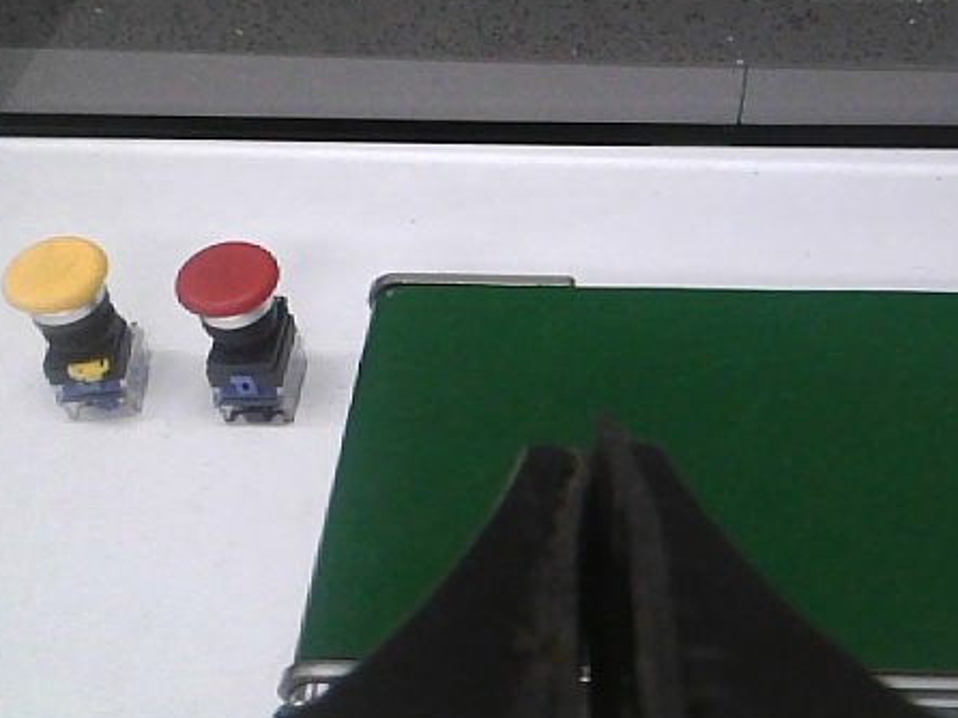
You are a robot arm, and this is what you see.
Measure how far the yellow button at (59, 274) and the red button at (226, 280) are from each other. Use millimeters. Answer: Just about 64 millimeters.
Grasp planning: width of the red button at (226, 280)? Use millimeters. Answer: Just about 38 millimeters.
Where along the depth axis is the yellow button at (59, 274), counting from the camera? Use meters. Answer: Maybe 0.403 meters.
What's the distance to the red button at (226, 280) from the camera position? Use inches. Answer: Around 15.8 inches.
